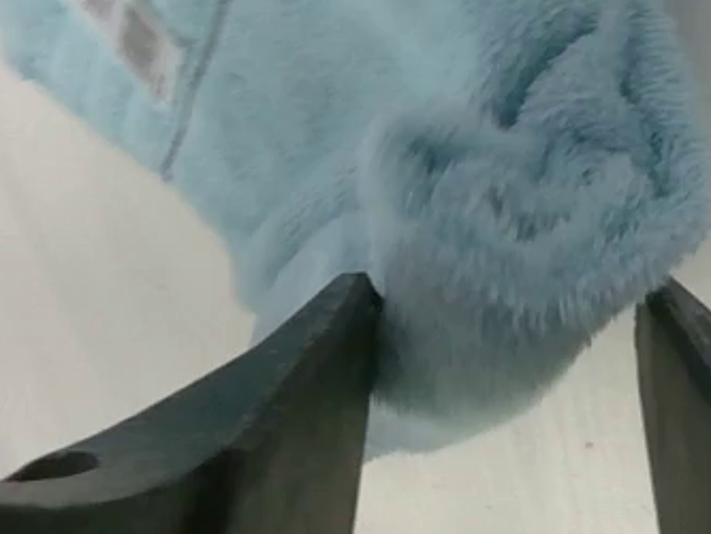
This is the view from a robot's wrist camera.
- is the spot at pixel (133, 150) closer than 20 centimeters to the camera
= Nope
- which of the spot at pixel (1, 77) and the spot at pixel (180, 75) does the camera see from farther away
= spot at pixel (1, 77)
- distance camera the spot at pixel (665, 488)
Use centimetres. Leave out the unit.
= 12.0
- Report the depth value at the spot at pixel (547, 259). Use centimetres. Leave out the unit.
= 12.6
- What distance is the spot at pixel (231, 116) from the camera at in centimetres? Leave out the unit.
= 22.5
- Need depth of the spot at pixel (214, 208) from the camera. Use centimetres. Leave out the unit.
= 25.0
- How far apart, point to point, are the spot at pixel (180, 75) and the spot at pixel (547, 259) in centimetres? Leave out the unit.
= 13.2
